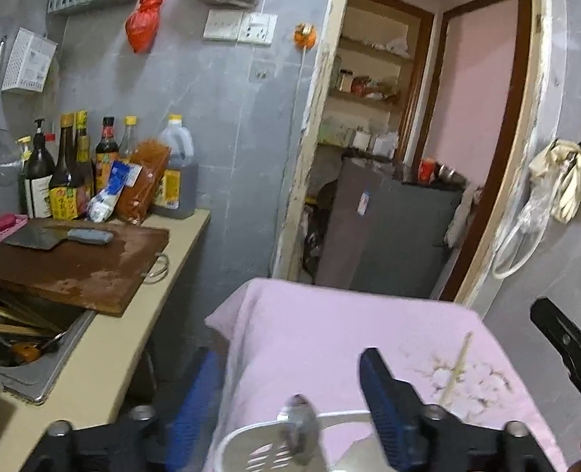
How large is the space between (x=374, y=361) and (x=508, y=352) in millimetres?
1105

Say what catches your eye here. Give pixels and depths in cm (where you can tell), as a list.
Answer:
- grey cabinet (387, 238): 129.0 cm
- chopstick (456, 369)
- wooden cutting board (72, 268): 39.7 cm
- metal spoon (301, 430)
- sink (13, 337)
- white slotted utensil holder (227, 455): 13.7 cm

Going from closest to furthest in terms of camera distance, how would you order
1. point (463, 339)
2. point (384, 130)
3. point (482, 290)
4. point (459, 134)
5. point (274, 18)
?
point (463, 339) < point (274, 18) < point (482, 290) < point (459, 134) < point (384, 130)

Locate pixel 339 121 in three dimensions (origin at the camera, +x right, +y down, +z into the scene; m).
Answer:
(0.343, -0.821, 2.029)

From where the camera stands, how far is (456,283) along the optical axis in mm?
1065

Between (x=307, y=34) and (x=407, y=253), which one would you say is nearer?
(x=307, y=34)

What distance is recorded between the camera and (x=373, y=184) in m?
1.24

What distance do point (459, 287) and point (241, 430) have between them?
3.704 feet

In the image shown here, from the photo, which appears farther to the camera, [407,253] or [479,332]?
[407,253]

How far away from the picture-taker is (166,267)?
50.0 centimetres

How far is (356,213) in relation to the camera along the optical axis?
4.543 feet

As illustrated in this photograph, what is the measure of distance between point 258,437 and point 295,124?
71.8 cm

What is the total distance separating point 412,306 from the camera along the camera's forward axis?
0.54m

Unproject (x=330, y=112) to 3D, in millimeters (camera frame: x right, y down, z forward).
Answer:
(279, -876, 2002)

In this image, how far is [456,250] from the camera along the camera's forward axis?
1278 mm

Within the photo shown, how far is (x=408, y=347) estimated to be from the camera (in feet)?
1.44

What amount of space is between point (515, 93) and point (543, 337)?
84.5 cm

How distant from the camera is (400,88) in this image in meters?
1.91
